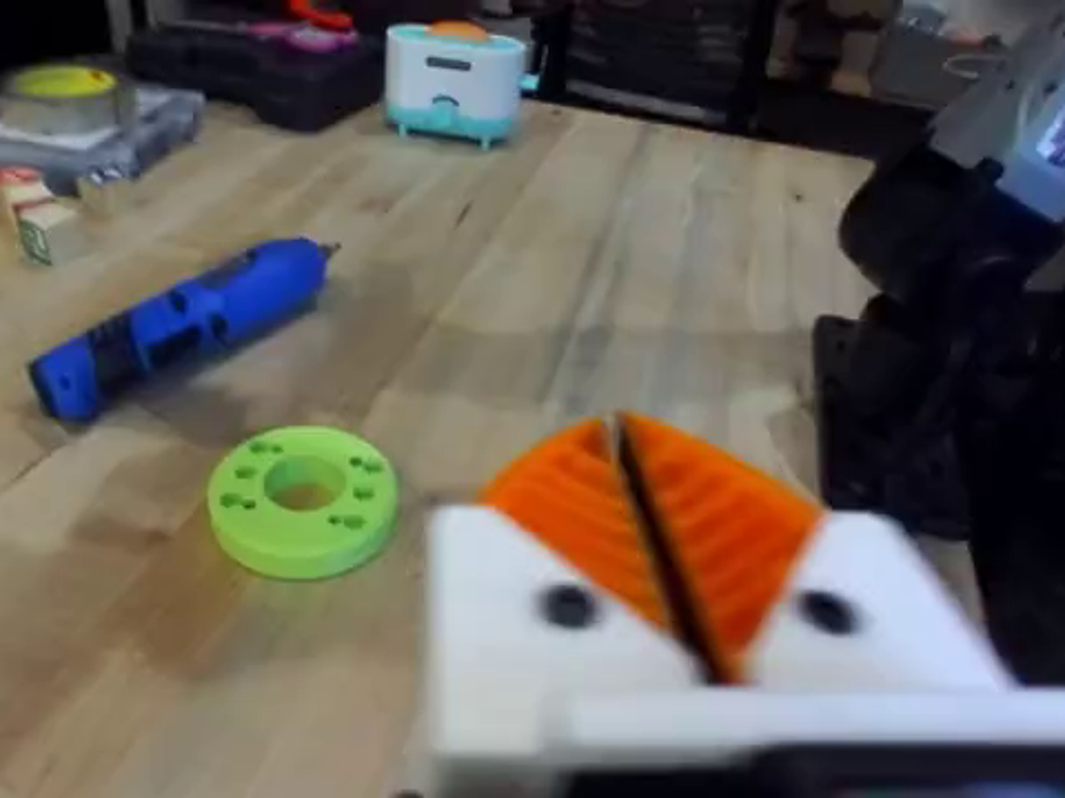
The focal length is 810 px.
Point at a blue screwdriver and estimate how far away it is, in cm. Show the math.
Location: (178, 329)
Edge pixels: (168, 290), (204, 362)
Size in the image = sqrt((204 - 168)^2 + (362 - 290)^2) = 80 px
Real size ≈ 4.9 cm
Depth = focal length * real size / size in the image = 810 * 4.9 / 80 = 49.6 cm
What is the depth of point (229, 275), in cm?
48.2
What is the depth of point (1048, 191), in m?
0.36
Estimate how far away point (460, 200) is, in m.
0.69
